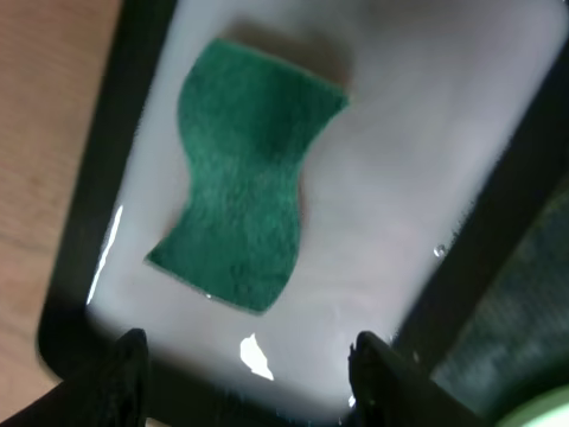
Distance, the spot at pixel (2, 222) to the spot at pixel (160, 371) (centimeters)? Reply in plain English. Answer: The direct distance between the spot at pixel (2, 222) and the spot at pixel (160, 371) works out to 13.2 cm.
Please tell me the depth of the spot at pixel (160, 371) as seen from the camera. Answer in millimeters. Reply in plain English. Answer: The estimated depth of the spot at pixel (160, 371) from the camera is 234 mm.
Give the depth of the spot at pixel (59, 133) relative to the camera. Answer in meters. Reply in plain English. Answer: Along the camera's viewing axis, the spot at pixel (59, 133) is 0.200 m out.
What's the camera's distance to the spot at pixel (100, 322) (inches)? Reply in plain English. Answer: The depth of the spot at pixel (100, 322) is 9.0 in.
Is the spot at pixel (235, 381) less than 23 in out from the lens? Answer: Yes.
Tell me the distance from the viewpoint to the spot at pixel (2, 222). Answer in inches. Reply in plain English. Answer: Looking through the camera, the spot at pixel (2, 222) is about 8.5 in away.
